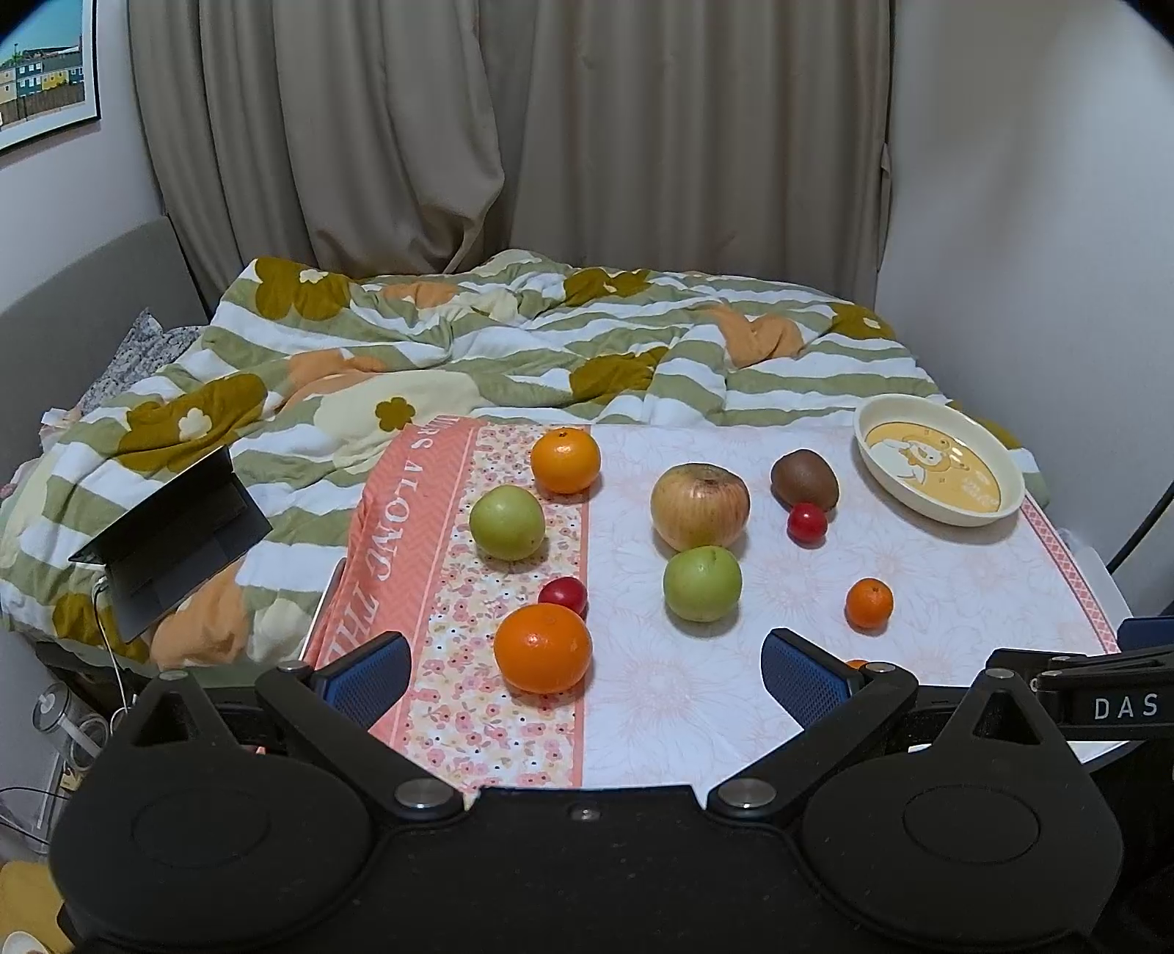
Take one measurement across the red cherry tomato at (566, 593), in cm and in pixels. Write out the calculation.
Physical span ~ 3.1 cm
Edges: (543, 585), (587, 601)
Apparent span = sqrt((587 - 543)**2 + (601 - 585)**2) = 47 px
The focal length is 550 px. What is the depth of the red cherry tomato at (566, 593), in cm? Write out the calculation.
Depth = focal length * physical span / apparent span = 550 * 3.1 / 47 = 36.3 cm
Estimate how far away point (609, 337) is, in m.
1.06
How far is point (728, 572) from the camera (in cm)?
34.5
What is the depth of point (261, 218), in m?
1.23
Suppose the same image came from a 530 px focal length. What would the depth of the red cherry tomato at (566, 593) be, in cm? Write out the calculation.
Depth = focal length * physical span / apparent span = 530 * 3.1 / 47 = 35.0 cm
